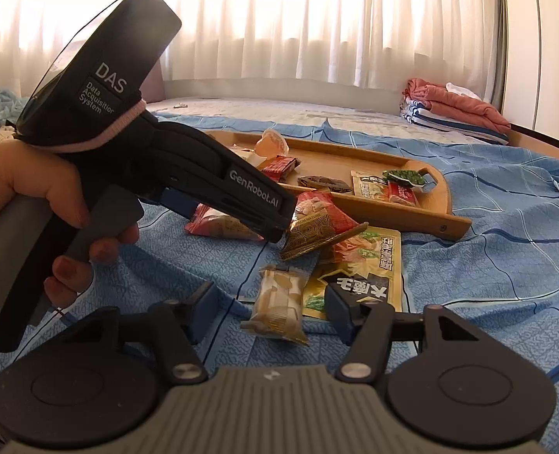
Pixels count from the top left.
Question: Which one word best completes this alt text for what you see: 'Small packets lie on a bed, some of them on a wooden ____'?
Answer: Tray

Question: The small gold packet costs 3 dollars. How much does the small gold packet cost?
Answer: 3 dollars

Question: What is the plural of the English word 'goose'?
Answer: Geese

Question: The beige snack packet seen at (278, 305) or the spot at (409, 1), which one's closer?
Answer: It's the beige snack packet seen at (278, 305).

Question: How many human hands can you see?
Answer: One

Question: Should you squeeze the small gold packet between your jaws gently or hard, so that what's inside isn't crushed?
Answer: Gently

